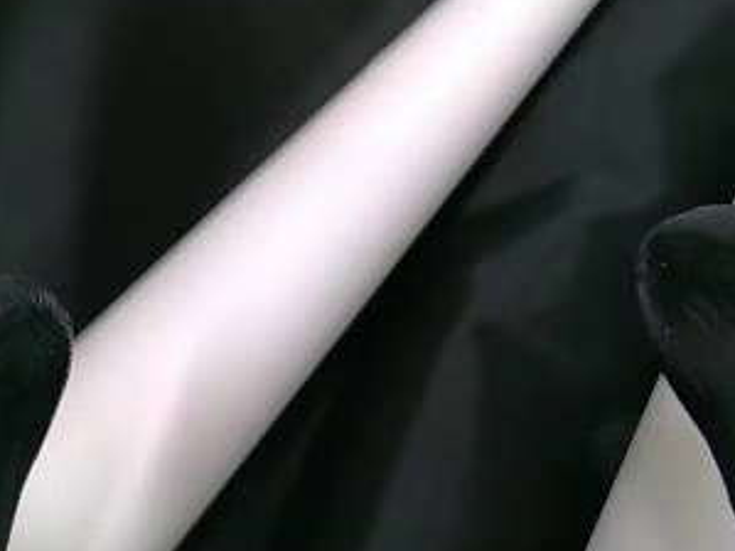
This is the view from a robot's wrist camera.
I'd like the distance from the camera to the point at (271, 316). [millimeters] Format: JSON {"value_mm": 172}
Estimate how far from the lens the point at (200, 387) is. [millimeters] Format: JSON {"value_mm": 160}
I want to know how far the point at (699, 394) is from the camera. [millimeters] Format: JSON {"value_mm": 93}
